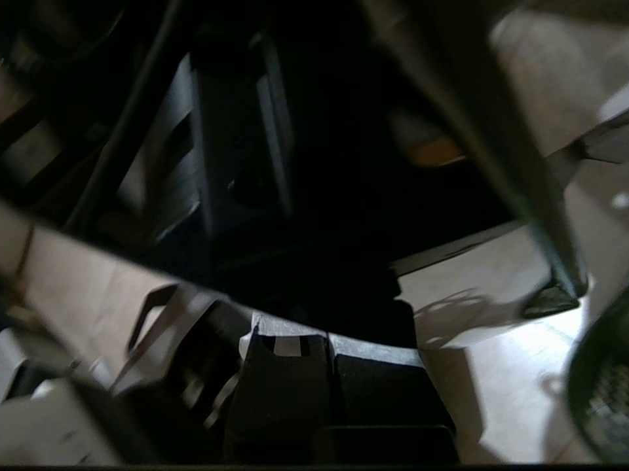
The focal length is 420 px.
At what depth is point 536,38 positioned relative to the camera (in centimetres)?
63.0

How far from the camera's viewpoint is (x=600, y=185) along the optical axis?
585 mm

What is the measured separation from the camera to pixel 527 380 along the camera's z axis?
2.037ft

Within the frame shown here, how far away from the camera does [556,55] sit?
61.5 cm

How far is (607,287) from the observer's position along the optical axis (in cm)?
57.7

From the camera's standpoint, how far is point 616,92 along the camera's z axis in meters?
0.580

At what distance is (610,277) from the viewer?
575mm

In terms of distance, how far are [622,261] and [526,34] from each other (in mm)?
340

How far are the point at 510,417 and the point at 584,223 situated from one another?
0.289m

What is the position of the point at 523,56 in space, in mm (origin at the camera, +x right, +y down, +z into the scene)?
(300, -259, 639)

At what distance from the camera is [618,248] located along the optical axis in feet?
1.877

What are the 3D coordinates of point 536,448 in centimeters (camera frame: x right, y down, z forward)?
(30.3, 29.3, 60.9)

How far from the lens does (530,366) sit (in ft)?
2.032

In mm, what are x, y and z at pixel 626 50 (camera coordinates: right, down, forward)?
(397, -236, 576)

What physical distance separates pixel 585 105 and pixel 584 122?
2.2 cm
